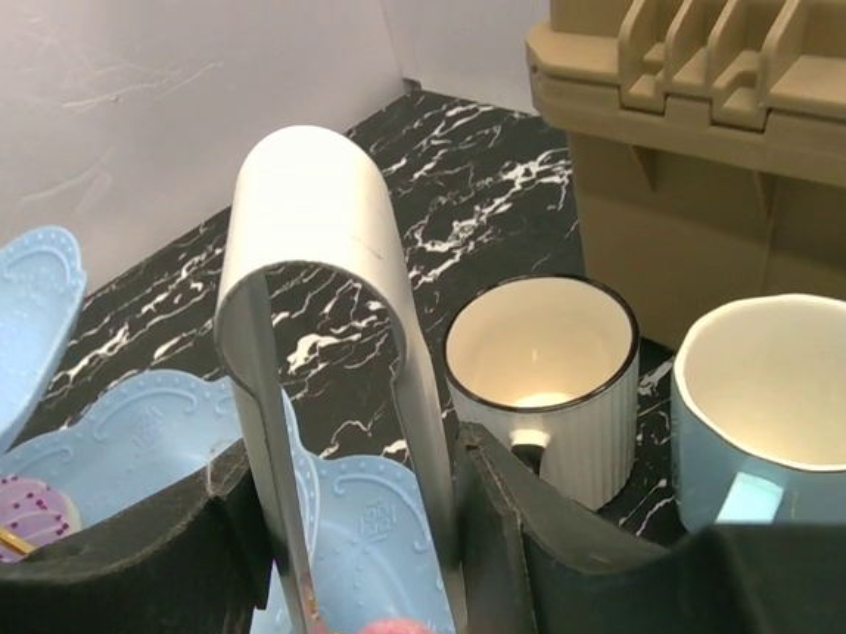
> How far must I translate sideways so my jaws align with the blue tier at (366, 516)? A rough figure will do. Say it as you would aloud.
Left by one centimetre
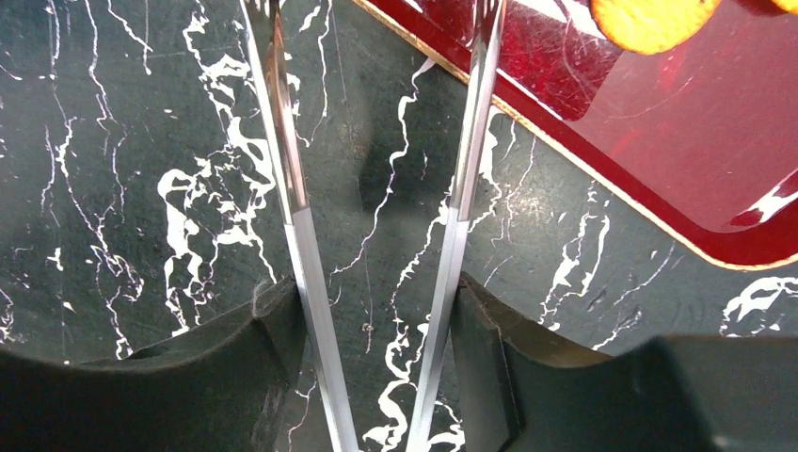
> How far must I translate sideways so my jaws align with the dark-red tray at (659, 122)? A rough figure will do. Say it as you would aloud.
Right by eleven centimetres
